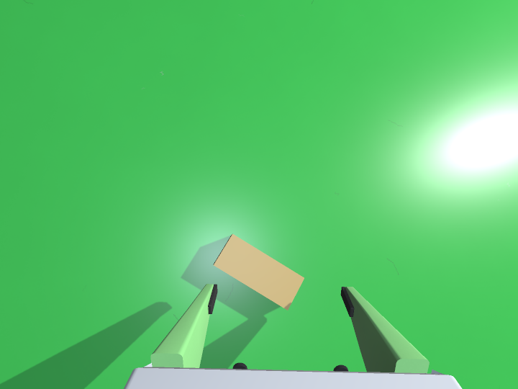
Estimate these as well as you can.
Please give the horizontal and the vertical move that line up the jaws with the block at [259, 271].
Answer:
0.5 in left, 0.1 in up.
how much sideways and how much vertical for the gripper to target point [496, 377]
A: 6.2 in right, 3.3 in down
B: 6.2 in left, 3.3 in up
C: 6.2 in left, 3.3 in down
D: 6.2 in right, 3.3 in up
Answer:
A: 6.2 in right, 3.3 in down
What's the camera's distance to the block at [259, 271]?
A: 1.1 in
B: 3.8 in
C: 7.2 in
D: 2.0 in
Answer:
C: 7.2 in
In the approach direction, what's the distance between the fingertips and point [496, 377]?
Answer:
0.7 in.
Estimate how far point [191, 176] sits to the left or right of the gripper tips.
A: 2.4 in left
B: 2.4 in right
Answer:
A: 2.4 in left
